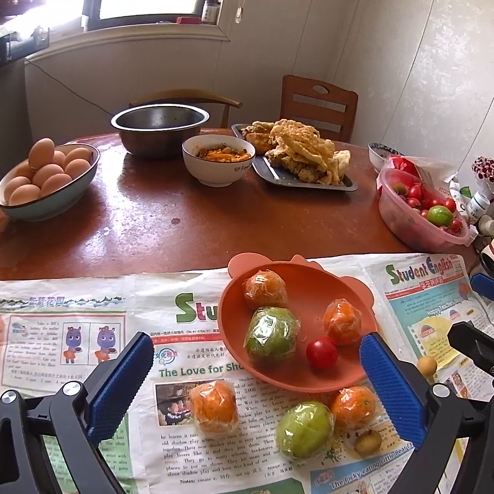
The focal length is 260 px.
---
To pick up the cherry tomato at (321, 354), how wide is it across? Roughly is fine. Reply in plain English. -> A grasp on the cherry tomato at (321, 354) requires a jaw opening of about 3cm.
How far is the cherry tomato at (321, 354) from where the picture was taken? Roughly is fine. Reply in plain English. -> From the look of it, the cherry tomato at (321, 354) is 21cm from the camera.
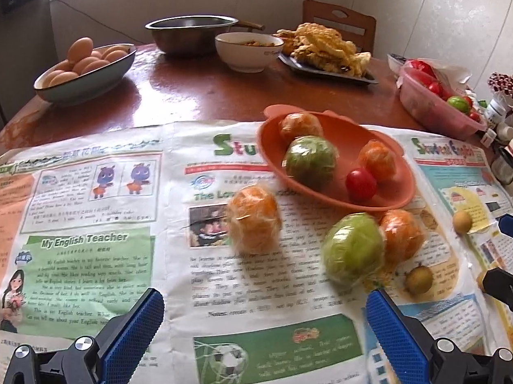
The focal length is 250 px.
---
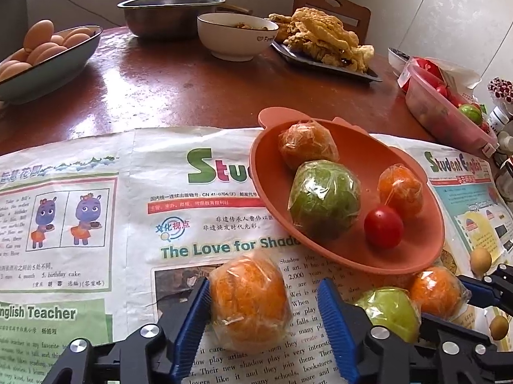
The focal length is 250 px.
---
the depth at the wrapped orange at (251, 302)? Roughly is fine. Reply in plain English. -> The wrapped orange at (251, 302) has a depth from the camera of 9cm.
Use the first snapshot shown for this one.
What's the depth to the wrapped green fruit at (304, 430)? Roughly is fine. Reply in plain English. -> The z-distance from the camera to the wrapped green fruit at (304, 430) is 15cm.
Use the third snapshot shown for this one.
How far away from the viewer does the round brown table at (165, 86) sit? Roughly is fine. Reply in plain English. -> Relative to the camera, the round brown table at (165, 86) sits at a depth of 23cm.
